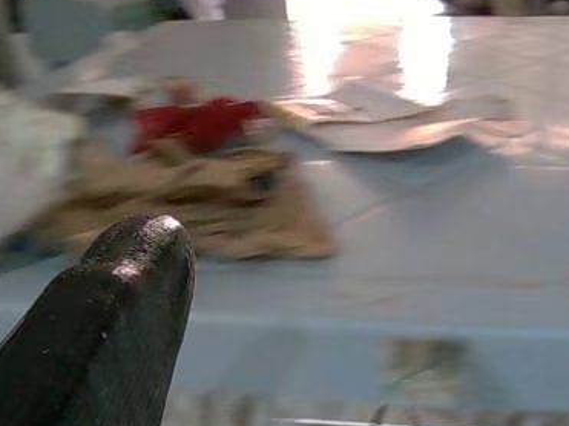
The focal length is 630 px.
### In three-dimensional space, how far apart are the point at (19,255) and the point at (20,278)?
20 mm.

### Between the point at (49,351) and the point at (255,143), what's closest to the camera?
The point at (49,351).

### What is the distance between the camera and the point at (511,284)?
268 mm.

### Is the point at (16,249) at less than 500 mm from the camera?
Yes.

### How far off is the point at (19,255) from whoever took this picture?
303 mm.

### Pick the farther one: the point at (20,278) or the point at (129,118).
The point at (129,118).

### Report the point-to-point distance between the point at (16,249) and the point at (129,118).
216 mm.

